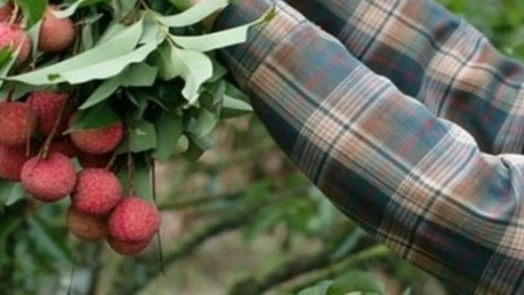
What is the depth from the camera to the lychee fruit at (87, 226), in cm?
133.4
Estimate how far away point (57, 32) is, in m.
1.304
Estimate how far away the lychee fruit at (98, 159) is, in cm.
133.5
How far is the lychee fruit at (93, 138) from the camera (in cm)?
130.6
